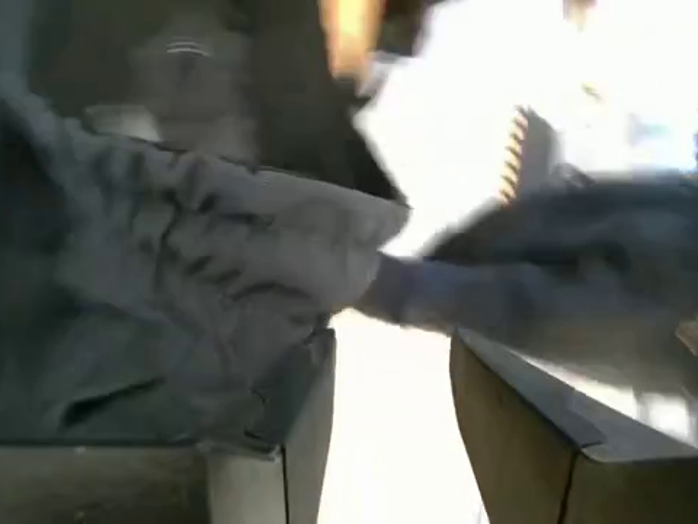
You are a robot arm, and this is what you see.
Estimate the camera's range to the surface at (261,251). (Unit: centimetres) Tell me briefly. Looks like 13.1 cm.
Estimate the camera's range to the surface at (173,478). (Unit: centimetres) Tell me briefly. Looks like 3.6 cm.
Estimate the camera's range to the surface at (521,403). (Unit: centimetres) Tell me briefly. Looks like 6.9 cm.
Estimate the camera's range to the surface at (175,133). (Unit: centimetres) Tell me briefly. Looks like 18.2 cm.
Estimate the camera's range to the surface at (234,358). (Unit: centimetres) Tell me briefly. Looks like 13.5 cm.
